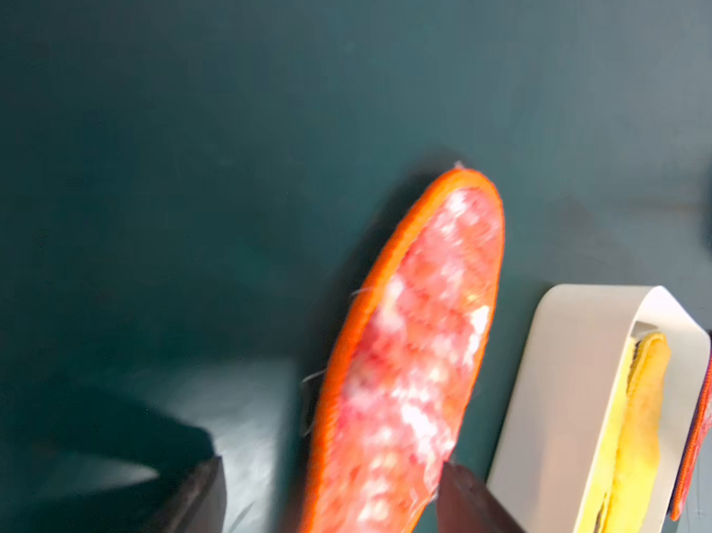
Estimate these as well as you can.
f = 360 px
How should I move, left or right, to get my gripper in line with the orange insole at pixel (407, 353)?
right
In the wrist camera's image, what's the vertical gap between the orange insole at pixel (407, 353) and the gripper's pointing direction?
up 19 millimeters
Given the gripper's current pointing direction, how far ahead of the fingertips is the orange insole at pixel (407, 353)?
approximately 29 millimeters
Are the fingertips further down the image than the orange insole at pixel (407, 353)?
yes
